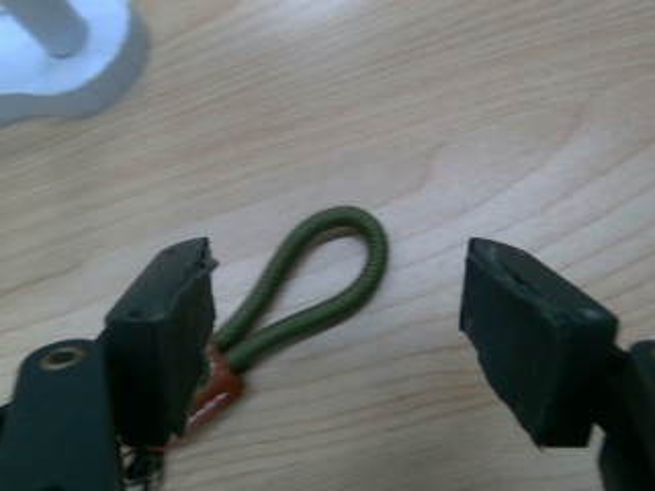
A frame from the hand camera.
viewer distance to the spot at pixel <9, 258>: 16.3 cm.
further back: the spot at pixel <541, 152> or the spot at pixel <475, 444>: The spot at pixel <541, 152>.
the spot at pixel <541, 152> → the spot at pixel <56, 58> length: 18.6 cm.
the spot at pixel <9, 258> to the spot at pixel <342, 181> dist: 13.1 cm.
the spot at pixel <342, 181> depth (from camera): 15.7 cm.
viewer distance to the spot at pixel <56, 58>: 17.0 cm.
